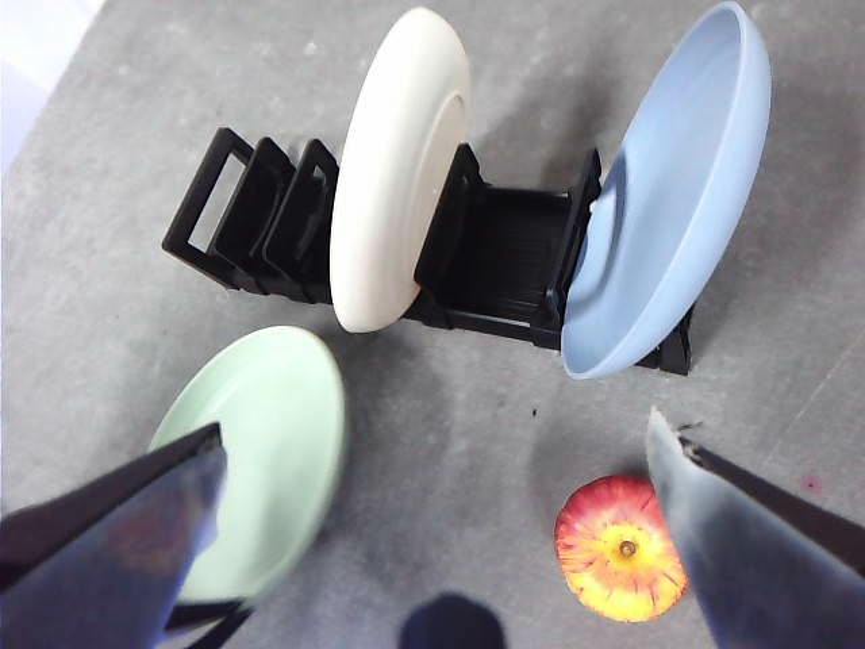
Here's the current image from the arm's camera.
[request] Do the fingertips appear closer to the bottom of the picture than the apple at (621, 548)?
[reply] No.
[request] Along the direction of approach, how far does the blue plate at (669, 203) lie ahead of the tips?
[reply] Roughly 23.3 centimetres.
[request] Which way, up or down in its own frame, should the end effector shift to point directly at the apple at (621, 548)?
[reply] Down.
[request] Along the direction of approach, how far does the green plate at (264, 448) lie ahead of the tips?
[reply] Roughly 27.1 centimetres.
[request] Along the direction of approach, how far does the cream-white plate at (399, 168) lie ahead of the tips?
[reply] Roughly 19.7 centimetres.
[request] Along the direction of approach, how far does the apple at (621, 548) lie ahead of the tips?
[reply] Roughly 12.3 centimetres.
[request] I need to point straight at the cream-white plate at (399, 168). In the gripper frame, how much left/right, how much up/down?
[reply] Left 2.1 centimetres, then up 3.4 centimetres.
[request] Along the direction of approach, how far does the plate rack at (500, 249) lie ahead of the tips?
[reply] Roughly 32.7 centimetres.
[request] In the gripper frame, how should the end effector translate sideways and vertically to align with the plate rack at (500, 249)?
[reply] Right 4.4 centimetres, then down 4.1 centimetres.
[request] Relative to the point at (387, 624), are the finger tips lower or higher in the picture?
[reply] Higher.
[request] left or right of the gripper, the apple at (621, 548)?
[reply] Right.
